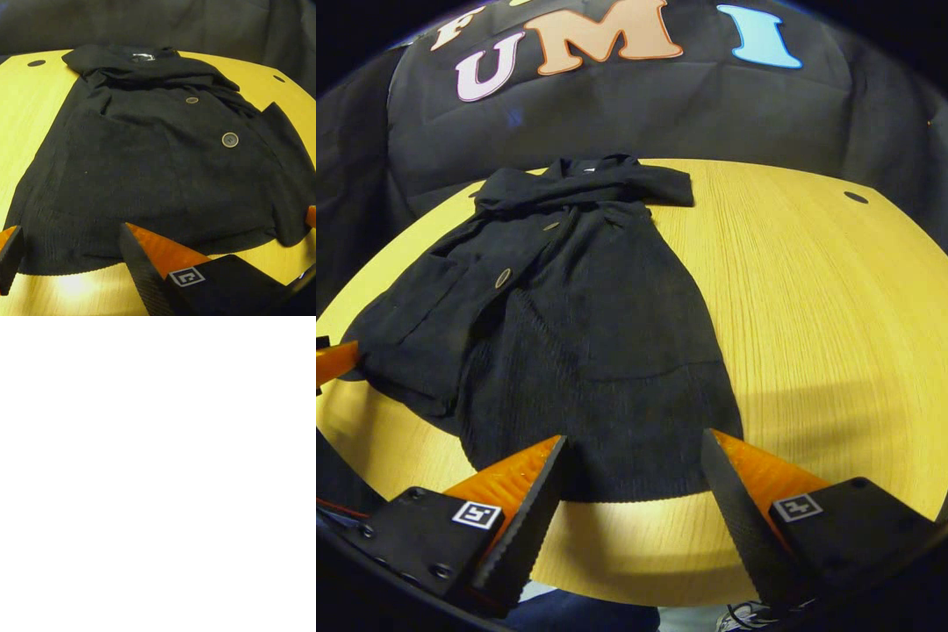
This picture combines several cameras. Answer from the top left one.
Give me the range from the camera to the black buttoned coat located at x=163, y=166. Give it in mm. 193 mm
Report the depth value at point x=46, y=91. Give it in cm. 28.5 cm
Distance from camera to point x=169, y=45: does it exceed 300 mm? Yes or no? yes
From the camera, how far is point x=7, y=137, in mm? 193 mm
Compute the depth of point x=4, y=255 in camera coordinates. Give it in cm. 7.4 cm
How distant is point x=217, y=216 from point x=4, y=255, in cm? 15.9 cm
